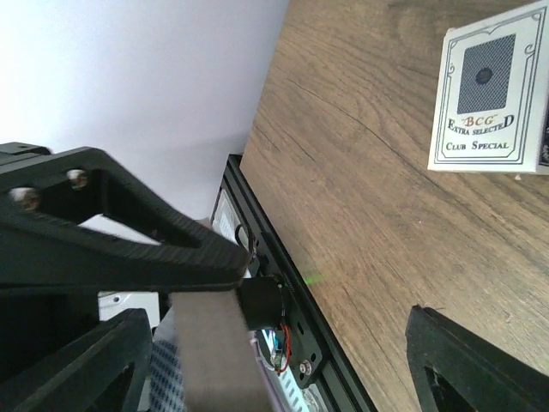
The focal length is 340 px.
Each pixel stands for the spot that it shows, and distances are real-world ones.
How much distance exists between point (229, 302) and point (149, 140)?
511 millimetres

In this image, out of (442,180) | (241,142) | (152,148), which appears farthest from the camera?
(241,142)

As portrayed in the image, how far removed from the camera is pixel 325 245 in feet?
1.17

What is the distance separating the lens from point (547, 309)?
7.05 inches

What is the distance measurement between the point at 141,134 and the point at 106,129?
0.164 feet

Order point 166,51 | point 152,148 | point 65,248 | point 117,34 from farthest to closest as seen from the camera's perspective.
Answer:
point 152,148 > point 166,51 > point 117,34 > point 65,248

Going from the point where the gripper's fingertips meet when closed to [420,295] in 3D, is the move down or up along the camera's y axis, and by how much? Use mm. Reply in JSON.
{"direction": "down", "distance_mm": 33}

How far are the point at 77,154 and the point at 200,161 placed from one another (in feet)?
1.63

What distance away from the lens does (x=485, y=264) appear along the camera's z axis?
0.21 metres

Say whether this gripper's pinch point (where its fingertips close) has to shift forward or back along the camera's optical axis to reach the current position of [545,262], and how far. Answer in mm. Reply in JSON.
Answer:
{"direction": "forward", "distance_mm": 85}

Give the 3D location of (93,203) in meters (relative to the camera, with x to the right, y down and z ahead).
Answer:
(-0.064, -0.001, 0.118)

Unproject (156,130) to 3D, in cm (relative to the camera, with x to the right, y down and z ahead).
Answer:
(-18.8, -12.3, 54.0)

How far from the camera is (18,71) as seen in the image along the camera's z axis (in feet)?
1.40

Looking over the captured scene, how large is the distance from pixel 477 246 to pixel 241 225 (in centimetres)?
38.3

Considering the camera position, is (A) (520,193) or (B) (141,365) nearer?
(B) (141,365)

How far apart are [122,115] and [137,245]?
0.48m

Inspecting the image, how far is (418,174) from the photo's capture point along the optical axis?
25.6cm

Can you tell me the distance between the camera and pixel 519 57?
178 millimetres

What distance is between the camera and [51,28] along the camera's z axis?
413 millimetres

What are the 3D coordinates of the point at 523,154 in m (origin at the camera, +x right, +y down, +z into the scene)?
(0.133, -0.027, 0.175)

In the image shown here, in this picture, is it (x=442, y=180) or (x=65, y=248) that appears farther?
(x=442, y=180)

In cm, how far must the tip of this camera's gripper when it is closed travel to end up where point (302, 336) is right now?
29.7

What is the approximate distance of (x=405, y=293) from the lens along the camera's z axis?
262mm

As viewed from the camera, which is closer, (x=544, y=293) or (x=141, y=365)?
(x=141, y=365)

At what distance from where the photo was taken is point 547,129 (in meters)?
0.17

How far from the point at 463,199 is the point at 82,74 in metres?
0.48

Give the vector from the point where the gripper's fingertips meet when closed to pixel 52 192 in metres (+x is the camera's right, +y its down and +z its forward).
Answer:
(-0.067, -0.038, 0.003)
